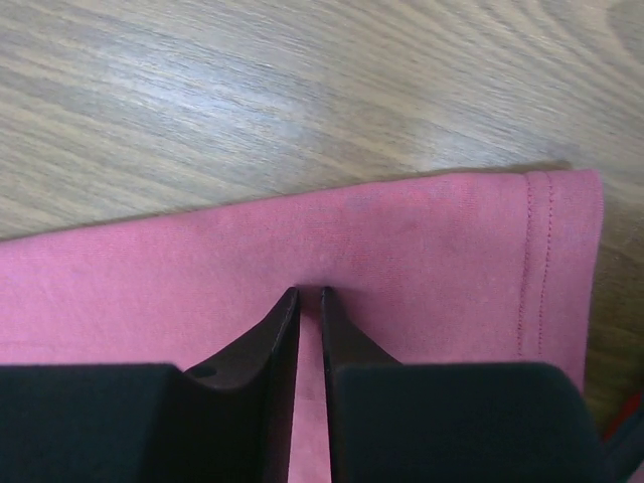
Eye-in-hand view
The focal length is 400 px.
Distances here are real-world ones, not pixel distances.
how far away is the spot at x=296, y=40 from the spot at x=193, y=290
~9.9 cm

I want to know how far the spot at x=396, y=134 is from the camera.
~13.2 cm

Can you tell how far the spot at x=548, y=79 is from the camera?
~12.2 cm

